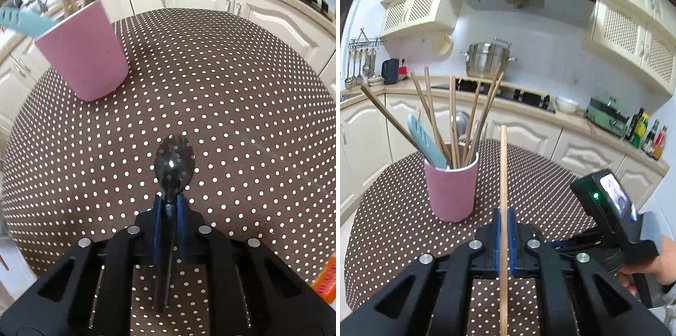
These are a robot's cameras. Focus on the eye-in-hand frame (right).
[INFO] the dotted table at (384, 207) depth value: 23 cm.
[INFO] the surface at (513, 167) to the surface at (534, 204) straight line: 13 cm.
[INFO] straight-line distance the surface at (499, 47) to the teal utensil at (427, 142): 94 cm.
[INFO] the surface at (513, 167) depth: 43 cm.
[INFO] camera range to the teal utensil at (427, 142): 17 cm.
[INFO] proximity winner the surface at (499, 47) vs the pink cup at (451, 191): The pink cup at (451, 191).
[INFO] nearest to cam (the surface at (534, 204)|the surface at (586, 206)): The surface at (586, 206).
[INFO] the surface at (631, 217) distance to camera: 11 cm.
